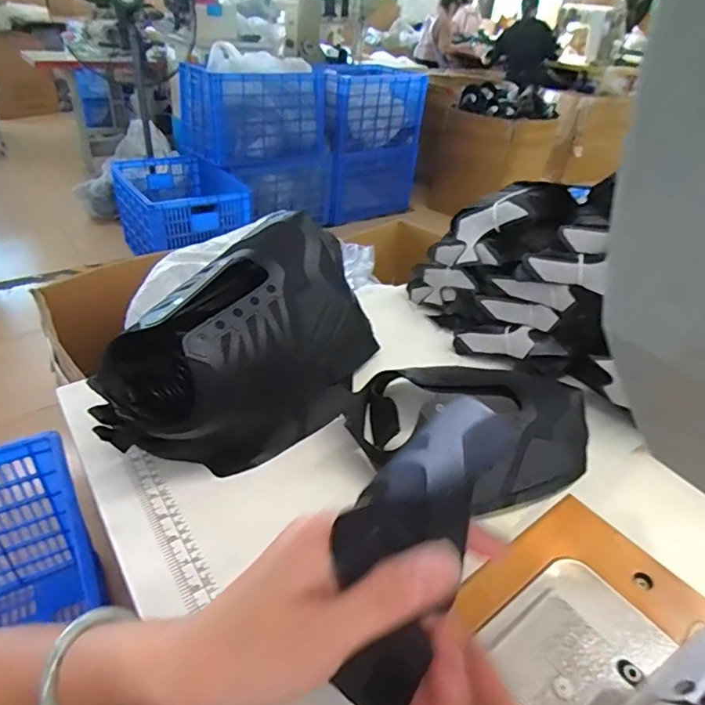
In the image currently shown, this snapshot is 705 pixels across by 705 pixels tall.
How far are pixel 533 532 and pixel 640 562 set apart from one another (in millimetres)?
82

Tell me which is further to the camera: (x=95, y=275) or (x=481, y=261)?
(x=95, y=275)

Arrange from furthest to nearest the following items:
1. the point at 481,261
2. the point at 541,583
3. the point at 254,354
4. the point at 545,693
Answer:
the point at 481,261 > the point at 254,354 > the point at 541,583 > the point at 545,693

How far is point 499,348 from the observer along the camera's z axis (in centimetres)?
64.7

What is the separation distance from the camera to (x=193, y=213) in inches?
100.38

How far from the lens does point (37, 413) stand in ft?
6.063

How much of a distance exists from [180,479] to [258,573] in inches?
12.49

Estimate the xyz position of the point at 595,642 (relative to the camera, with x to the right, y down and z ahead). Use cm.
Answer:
(16.7, 19.9, 34.7)

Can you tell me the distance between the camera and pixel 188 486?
48.0 cm

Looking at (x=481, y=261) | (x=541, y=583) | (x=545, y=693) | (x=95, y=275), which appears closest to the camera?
(x=545, y=693)

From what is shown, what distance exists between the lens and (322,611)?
7.12 inches

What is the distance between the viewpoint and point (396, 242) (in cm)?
176.5

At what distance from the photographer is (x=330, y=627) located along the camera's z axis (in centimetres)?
17.8

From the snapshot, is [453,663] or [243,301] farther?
[243,301]

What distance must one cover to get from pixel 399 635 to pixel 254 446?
1.050 ft

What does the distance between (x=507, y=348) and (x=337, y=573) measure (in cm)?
50.5

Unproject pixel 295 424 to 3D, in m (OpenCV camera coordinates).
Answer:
(-0.060, 0.076, 0.529)

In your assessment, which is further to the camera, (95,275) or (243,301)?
(95,275)

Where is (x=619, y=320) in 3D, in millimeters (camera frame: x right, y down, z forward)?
(70, -8, 133)

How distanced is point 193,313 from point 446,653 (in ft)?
1.149

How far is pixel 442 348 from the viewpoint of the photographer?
0.708 m

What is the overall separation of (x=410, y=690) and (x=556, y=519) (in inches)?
11.41

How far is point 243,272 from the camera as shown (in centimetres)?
49.5
